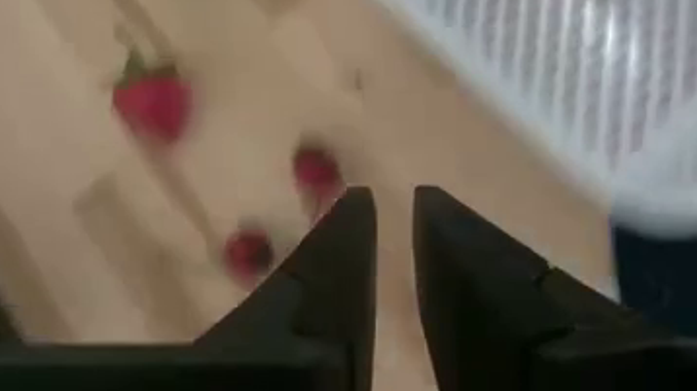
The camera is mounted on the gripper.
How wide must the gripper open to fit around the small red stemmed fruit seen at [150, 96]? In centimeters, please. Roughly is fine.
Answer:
3 centimeters.
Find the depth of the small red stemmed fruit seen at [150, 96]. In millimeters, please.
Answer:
280 millimeters.
